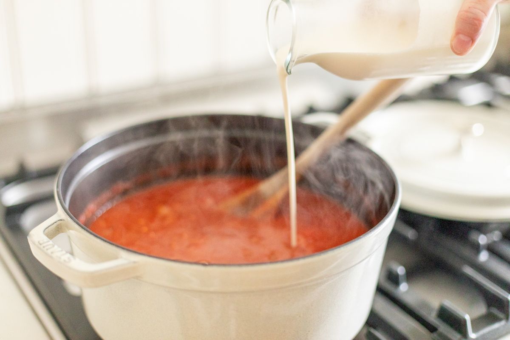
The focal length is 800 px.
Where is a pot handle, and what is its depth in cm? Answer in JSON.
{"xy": [74, 263], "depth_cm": 49.7}
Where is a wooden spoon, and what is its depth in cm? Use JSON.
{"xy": [313, 152], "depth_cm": 66.0}
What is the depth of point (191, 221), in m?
0.69
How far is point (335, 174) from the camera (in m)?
0.72
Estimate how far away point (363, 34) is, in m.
0.56
